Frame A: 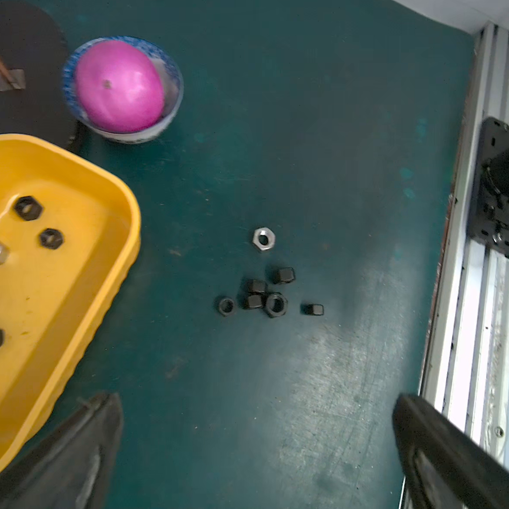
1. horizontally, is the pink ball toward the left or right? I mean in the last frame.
left
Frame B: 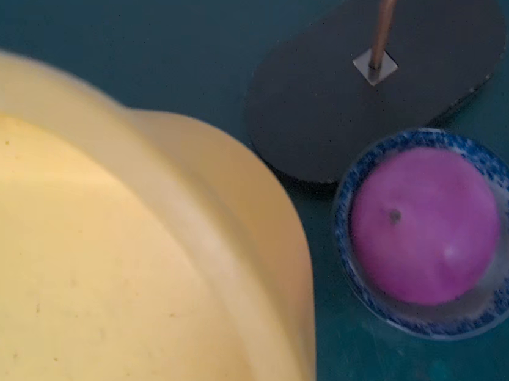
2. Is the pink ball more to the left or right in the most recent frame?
right
